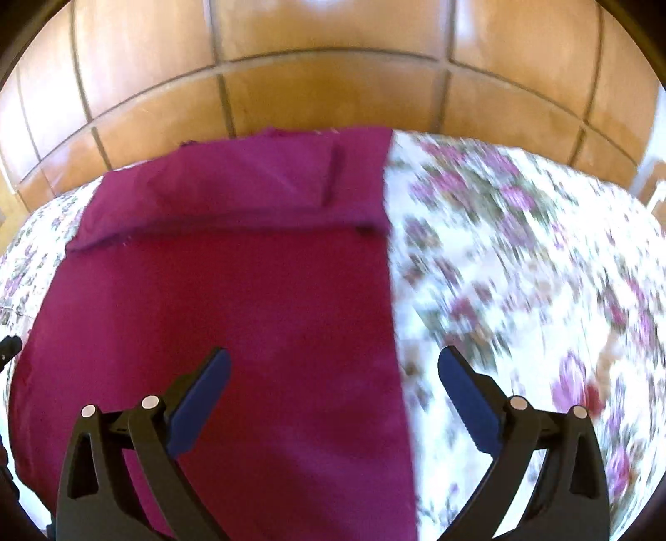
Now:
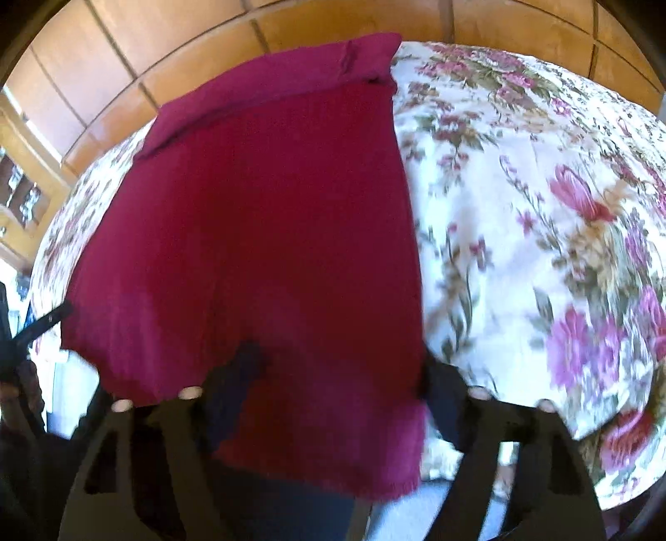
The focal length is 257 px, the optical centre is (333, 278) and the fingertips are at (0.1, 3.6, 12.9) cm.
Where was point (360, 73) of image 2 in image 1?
[348, 212]
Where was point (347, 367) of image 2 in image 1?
out of view
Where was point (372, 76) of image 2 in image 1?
[364, 223]
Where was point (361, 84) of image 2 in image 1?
[348, 232]
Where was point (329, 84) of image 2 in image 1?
[308, 220]
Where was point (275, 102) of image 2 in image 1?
[238, 234]
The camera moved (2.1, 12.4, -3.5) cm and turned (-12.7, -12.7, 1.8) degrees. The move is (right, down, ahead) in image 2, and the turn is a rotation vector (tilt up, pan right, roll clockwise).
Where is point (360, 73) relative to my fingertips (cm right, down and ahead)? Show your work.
Match in image 1: (348, 212)
Lens distortion: too large to triangulate
Estimated depth ≈ 20.7 cm
Right of the camera ≈ 2.8 cm
Down from the camera ≈ -21.8 cm
Offset = (right, down, depth) - fingertips = (2.8, -21.8, 20.7) - (0.1, 3.6, 12.9) = (2.7, -25.4, 7.8) cm
Between the fingers? no
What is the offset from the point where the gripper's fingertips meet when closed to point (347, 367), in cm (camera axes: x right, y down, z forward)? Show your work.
Match in image 1: out of view, so can't triangulate
Estimated depth ≈ 11.2 cm
Right of the camera ≈ 0.6 cm
Down from the camera ≈ 4.1 cm
Offset = (right, down, depth) - fingertips = (0.6, 4.1, 11.2) - (0.1, 3.6, 12.9) = (0.5, 0.5, -1.7) cm
Between the fingers? yes
